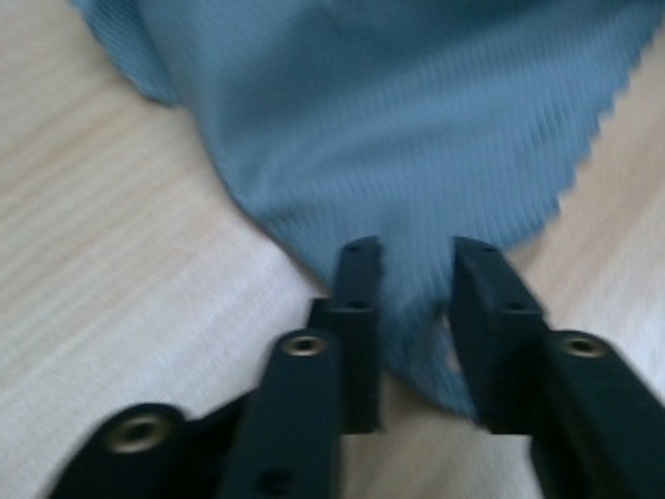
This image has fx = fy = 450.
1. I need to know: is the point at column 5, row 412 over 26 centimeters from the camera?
No.
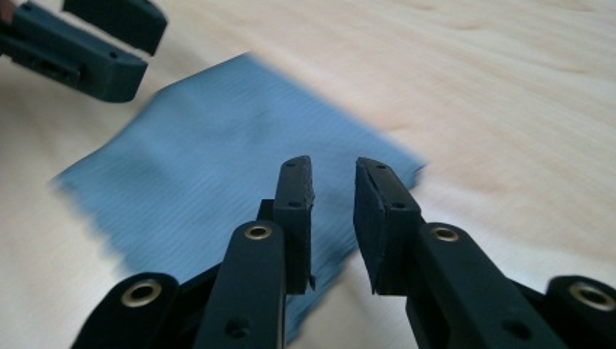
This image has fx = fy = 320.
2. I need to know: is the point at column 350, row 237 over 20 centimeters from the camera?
No.
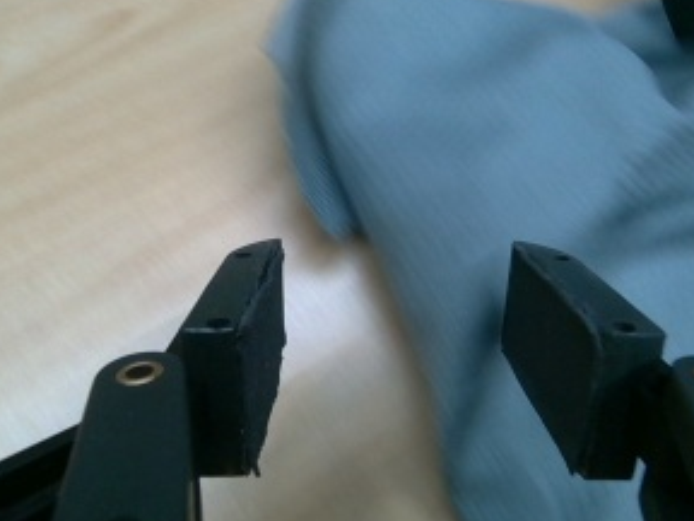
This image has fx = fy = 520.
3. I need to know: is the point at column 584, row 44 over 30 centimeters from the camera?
No.
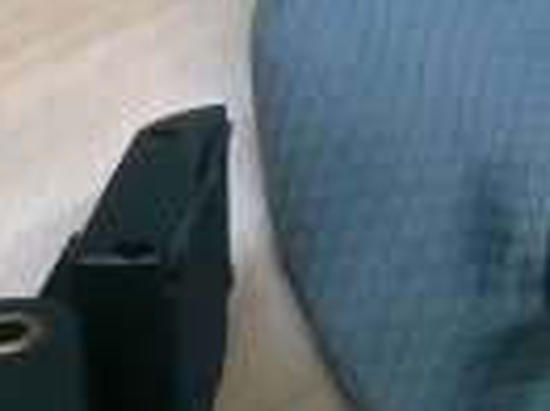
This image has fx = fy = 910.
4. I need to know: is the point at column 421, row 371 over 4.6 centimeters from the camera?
Yes.
